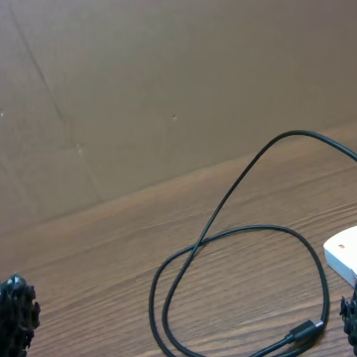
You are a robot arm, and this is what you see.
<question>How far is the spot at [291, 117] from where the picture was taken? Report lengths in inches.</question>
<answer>24</answer>
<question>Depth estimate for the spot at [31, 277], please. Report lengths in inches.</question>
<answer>20</answer>
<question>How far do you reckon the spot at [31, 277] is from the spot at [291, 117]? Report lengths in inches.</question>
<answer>21</answer>
